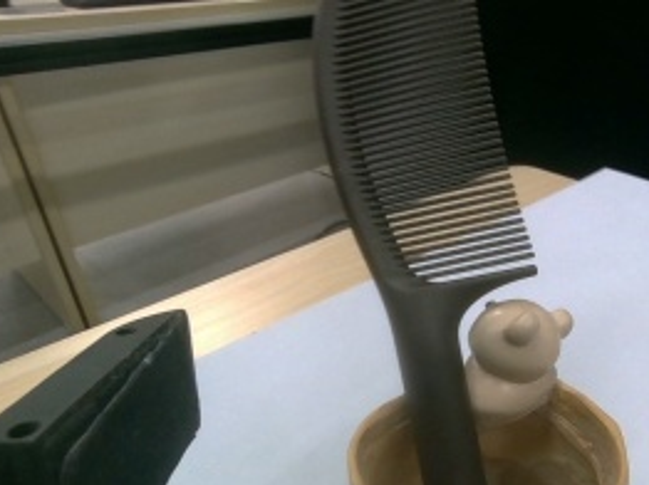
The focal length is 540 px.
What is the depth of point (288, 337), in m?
0.31
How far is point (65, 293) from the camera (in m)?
1.28
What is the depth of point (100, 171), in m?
1.22
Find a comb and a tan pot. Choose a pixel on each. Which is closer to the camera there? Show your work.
Comb: at (417, 154), depth ≈ 15.2 cm
Tan pot: at (553, 454), depth ≈ 17.5 cm
Depths: 15.2 < 17.5
Closer to the camera: comb
